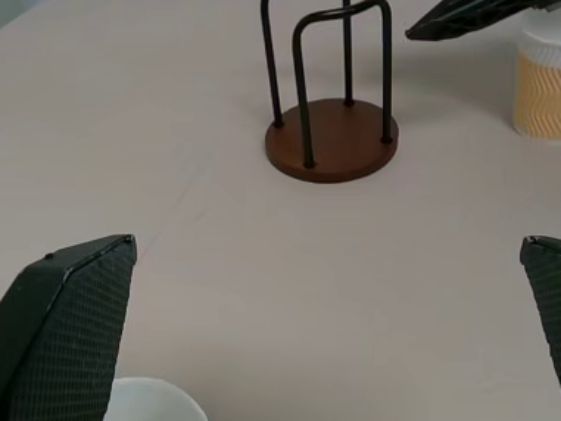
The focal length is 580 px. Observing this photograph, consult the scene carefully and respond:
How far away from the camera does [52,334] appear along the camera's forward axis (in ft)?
0.222

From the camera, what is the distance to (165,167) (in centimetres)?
46.3

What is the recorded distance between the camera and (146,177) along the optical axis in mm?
456

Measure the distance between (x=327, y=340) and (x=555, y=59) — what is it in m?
0.243

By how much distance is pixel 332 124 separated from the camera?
1.526 feet

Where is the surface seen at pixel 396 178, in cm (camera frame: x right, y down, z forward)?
(8.3, -2.3, 41.5)

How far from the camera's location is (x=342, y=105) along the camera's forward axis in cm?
48.4

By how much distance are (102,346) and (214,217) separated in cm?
32.5

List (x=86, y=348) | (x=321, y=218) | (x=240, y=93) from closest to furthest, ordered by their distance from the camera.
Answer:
1. (x=86, y=348)
2. (x=321, y=218)
3. (x=240, y=93)

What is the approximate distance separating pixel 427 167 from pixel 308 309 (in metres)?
0.151

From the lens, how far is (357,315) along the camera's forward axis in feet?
1.081

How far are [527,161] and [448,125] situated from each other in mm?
69

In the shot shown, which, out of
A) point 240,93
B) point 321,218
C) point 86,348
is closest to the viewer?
point 86,348

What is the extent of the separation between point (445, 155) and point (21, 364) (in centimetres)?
40.0

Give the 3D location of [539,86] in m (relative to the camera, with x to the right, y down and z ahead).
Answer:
(0.180, -0.087, 0.406)

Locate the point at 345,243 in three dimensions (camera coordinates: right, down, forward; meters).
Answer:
(0.041, 0.021, 0.374)

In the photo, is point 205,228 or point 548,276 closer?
point 548,276

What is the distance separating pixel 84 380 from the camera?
0.078 meters

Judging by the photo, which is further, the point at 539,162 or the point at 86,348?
the point at 539,162

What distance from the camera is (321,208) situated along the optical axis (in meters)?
0.402

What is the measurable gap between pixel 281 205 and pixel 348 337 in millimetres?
123

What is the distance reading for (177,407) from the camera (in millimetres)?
212

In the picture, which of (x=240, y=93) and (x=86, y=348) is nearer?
(x=86, y=348)
